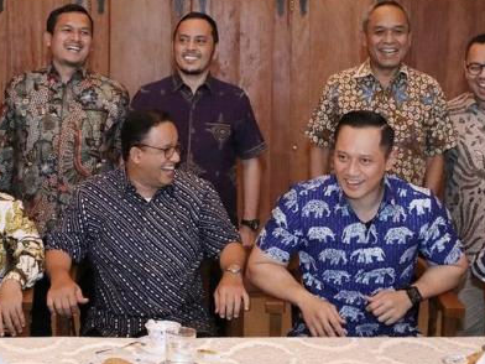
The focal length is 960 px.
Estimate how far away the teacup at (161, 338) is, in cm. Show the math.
Edges: (145, 325), (181, 325)
True size ≈ 9.3 cm
Size in the image = 181 − 145 = 36 px
Depth = focal length × true size ÷ size in the image = 960 × 9.3 ÷ 36 = 248.0 cm
